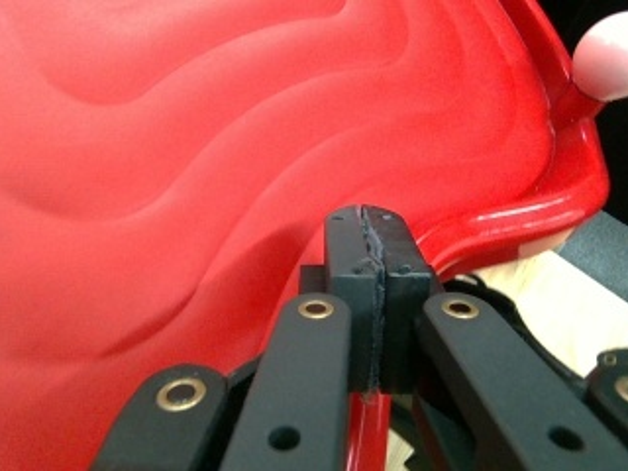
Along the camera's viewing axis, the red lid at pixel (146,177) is 9.9 cm out.
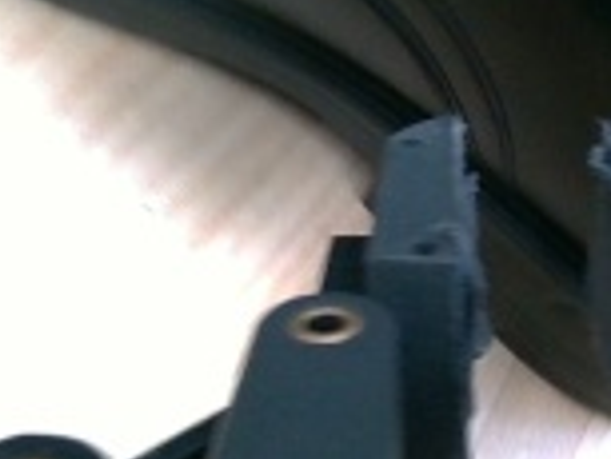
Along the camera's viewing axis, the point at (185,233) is 16.7 cm out.
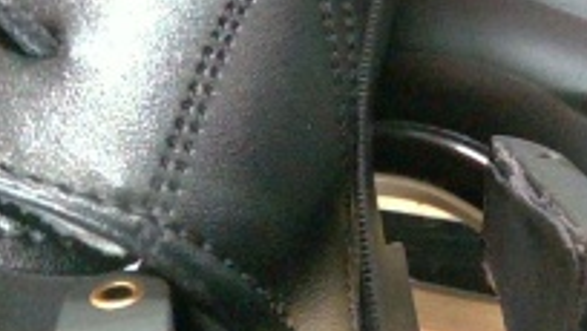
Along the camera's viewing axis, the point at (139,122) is 8.0 cm out.
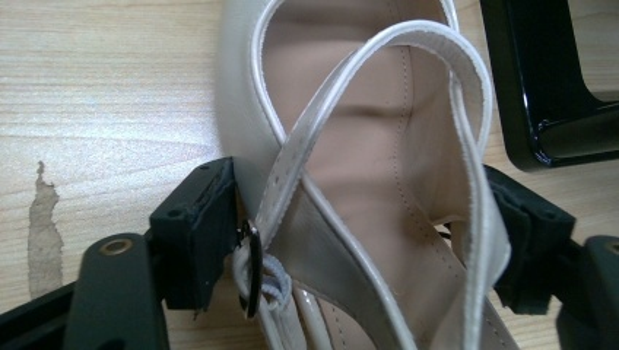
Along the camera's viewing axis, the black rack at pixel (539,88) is 14.1 cm out.
